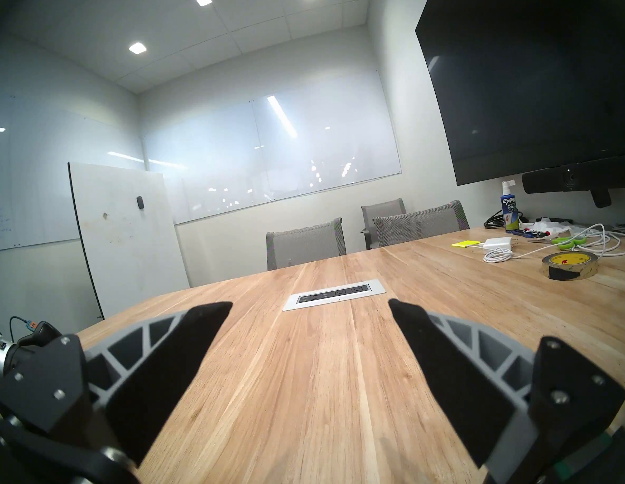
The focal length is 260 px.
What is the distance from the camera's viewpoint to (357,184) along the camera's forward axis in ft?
9.570

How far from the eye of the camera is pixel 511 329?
31.3 cm

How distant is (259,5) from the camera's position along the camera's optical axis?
2.101 metres

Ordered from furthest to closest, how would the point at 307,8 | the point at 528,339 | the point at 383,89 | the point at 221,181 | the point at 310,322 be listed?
the point at 221,181 → the point at 383,89 → the point at 307,8 → the point at 310,322 → the point at 528,339

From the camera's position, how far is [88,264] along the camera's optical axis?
1.783 metres

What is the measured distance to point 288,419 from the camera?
0.258 meters

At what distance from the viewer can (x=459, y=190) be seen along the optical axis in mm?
1666

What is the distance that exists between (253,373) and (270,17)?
3.209 metres

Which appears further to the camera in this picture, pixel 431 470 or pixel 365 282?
pixel 365 282

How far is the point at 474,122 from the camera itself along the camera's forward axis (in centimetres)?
106.0

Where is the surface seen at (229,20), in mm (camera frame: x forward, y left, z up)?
(2216, 832, 2232)

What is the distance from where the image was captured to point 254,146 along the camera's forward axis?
2.984 meters

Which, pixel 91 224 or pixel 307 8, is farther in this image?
pixel 307 8

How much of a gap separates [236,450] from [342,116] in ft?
10.284

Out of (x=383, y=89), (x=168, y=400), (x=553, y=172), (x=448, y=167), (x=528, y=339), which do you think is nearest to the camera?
(x=168, y=400)

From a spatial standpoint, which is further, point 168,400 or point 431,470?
point 431,470

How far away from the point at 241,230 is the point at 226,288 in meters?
2.168

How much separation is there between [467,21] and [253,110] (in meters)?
2.587

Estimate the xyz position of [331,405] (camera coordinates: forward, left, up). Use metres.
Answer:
(0.267, -0.021, -0.179)

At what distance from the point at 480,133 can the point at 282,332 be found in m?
1.171

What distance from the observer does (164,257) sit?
269.8 centimetres

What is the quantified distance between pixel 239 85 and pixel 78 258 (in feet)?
8.374

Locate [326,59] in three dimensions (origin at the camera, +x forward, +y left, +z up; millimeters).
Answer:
(2789, -170, 2146)
